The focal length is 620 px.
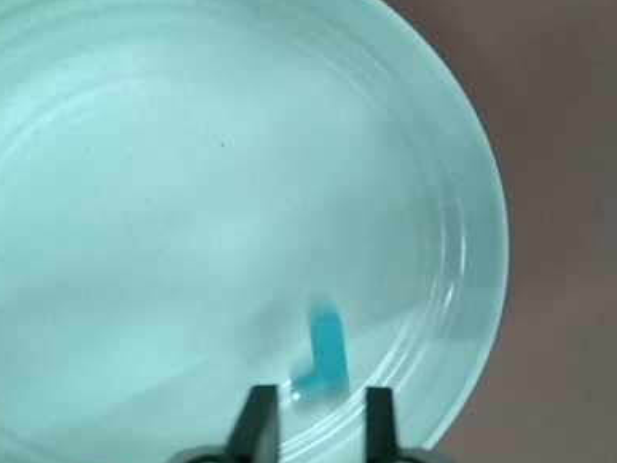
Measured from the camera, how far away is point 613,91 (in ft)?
0.64

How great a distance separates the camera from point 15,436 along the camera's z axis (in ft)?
0.68

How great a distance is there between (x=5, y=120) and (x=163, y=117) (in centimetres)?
4.1

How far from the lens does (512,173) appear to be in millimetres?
201

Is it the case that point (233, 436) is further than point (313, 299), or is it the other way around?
point (313, 299)

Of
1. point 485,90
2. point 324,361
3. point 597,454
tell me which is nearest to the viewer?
point 485,90

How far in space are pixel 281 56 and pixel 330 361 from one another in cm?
10.2

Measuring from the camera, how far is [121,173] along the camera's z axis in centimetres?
18.2

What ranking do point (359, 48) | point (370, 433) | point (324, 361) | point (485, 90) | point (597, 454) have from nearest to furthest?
1. point (370, 433)
2. point (359, 48)
3. point (485, 90)
4. point (324, 361)
5. point (597, 454)

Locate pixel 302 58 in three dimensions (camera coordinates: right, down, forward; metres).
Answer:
(-0.002, -0.049, 0.173)

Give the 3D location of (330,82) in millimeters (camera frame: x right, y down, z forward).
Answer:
(7, -43, 176)

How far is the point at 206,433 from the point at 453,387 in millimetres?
86

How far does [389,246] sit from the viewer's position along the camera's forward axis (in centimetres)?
19.9

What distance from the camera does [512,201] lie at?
8.05 inches

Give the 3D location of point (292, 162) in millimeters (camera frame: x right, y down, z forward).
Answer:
(-5, -21, 187)

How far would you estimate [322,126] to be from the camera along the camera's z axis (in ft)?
0.60

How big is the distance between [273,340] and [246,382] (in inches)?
0.70

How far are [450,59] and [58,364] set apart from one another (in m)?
0.15

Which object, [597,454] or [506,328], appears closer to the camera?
[506,328]

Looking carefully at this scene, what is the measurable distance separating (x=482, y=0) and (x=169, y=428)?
172 mm

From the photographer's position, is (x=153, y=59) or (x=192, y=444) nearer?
(x=153, y=59)

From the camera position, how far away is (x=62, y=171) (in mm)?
180

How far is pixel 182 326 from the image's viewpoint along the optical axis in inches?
7.99
